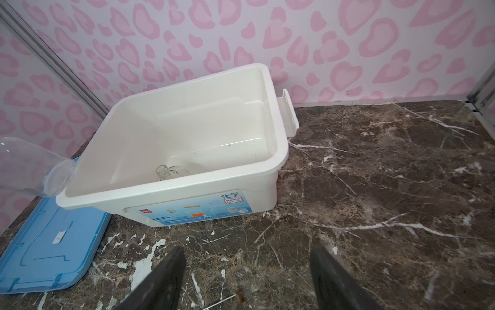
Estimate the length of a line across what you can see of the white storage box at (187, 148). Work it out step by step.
True size ≈ 33.9 cm
Endpoints: (77, 166), (295, 131)
Size in pixels = √((295 - 77)² + (166 - 131)²) = 221 px
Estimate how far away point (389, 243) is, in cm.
26.9
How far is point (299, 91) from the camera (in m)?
0.50
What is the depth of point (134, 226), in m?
0.39
